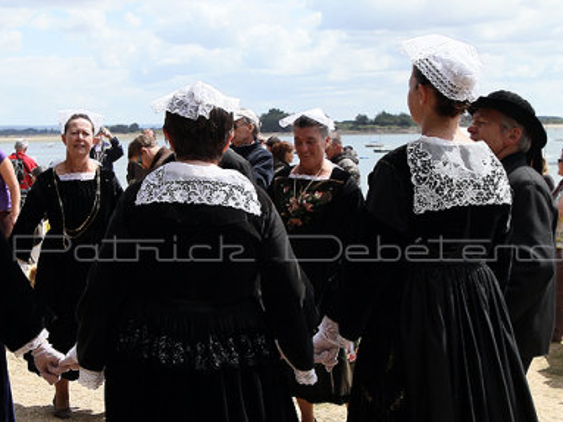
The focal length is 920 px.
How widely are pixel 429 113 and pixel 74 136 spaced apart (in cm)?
284

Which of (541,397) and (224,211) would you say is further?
(541,397)

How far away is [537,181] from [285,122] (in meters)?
1.85

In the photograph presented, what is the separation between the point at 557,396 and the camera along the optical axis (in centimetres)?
730

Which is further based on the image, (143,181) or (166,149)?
(166,149)

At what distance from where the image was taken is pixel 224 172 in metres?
3.04

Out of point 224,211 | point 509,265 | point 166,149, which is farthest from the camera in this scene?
point 166,149

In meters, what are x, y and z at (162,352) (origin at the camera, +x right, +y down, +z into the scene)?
(-0.38, 0.45, 2.93)

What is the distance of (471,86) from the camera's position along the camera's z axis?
328cm

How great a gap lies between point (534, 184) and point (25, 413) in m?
3.93

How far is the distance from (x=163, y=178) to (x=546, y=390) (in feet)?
17.6

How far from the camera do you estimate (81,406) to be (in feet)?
20.9

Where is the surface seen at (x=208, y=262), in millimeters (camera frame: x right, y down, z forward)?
(-237, 166, 2955)

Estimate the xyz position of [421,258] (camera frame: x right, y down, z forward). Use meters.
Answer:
(0.49, 0.17, 3.28)

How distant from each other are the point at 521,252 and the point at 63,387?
11.7 feet

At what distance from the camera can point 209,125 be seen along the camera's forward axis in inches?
119

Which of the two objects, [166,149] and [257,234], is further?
[166,149]

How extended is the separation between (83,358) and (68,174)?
8.95 feet

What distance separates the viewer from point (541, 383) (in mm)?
7711

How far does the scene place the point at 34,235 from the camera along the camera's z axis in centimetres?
565

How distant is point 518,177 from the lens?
3758 millimetres

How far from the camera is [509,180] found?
3.75m

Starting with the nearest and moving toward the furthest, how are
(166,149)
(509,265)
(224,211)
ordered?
(224,211) < (509,265) < (166,149)
